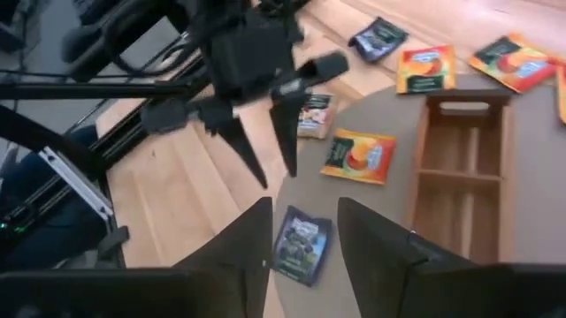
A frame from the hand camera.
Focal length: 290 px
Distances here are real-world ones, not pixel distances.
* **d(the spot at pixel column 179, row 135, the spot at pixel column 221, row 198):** 174 mm
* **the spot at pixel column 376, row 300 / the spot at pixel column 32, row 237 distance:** 721 mm
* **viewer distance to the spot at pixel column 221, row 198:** 412 mm
